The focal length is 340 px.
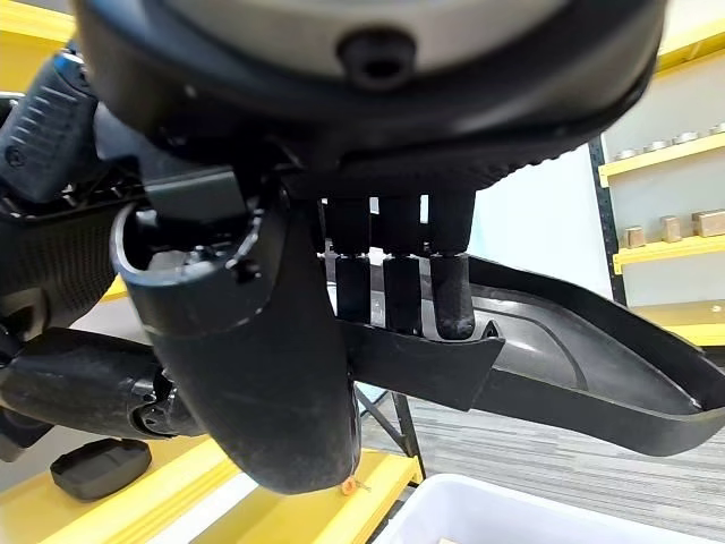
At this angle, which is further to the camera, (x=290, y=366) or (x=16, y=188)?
(x=16, y=188)

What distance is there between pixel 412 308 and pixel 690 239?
176.3 centimetres

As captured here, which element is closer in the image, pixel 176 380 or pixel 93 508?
pixel 176 380

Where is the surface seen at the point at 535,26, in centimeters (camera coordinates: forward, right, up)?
(4.3, 2.2, 3.2)

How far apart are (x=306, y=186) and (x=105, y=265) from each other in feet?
0.447

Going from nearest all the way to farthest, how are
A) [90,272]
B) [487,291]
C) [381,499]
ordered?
[90,272] → [487,291] → [381,499]

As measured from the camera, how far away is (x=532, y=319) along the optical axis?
212mm

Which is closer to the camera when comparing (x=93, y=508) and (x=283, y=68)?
(x=283, y=68)

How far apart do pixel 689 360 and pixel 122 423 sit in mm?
270

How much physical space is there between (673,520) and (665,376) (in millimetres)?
1111

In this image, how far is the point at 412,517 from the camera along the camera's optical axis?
0.549 meters

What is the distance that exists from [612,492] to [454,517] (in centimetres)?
75.0

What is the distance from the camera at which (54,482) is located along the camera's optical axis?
25.81 inches

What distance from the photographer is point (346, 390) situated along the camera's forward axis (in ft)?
0.283

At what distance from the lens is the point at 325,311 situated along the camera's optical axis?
7.7 centimetres

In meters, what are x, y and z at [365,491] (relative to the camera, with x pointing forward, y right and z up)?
(0.990, 0.015, -0.602)

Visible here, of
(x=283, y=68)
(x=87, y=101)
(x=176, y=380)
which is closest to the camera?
(x=283, y=68)

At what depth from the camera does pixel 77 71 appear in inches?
3.91

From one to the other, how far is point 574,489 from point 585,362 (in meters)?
1.196

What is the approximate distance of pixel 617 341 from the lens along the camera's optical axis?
20.7 centimetres

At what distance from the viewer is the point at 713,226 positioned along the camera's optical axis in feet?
4.128

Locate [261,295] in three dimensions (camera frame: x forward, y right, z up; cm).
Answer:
(6.2, -1.8, -0.2)

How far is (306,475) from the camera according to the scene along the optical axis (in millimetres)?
85
